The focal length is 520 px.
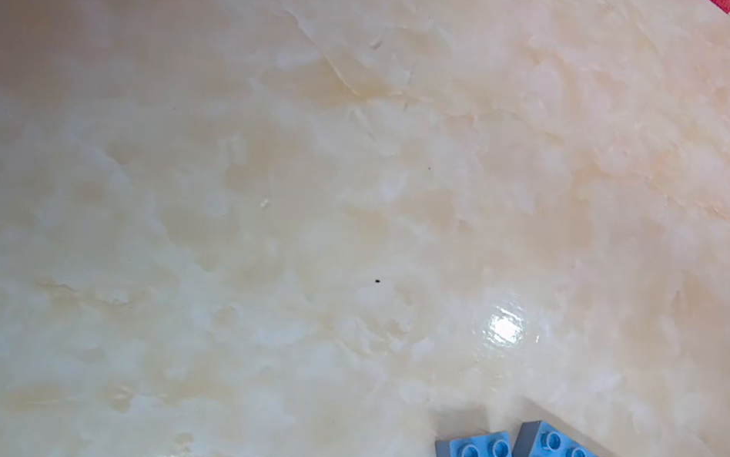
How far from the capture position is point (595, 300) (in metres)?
0.29

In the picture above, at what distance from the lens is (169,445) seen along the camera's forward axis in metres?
0.22

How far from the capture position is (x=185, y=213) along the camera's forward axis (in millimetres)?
258

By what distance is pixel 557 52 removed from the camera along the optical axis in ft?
1.17

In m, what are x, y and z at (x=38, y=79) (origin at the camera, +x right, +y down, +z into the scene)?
(-0.136, -0.057, 0.266)

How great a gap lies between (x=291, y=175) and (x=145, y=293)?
0.08 meters

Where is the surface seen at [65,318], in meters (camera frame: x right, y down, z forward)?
(-0.116, 0.036, 0.232)

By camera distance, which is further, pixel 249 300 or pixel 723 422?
pixel 723 422

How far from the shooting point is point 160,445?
0.722 feet

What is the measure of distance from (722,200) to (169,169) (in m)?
0.36

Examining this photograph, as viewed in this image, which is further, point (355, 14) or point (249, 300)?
point (355, 14)

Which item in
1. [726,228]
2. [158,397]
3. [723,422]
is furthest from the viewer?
[726,228]

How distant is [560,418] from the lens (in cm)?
26.1

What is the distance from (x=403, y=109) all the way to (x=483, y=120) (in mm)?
51

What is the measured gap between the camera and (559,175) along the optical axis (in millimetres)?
320

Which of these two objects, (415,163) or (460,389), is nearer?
(460,389)

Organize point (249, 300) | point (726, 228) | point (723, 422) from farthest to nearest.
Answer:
point (726, 228) > point (723, 422) > point (249, 300)

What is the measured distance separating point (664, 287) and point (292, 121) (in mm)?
248

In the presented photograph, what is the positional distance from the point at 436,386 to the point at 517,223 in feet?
0.35

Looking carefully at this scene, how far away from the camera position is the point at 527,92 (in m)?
0.34

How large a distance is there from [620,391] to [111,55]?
0.31m

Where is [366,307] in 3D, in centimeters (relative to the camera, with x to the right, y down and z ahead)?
(0.2, 3.8, 26.0)

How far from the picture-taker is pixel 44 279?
23.5cm
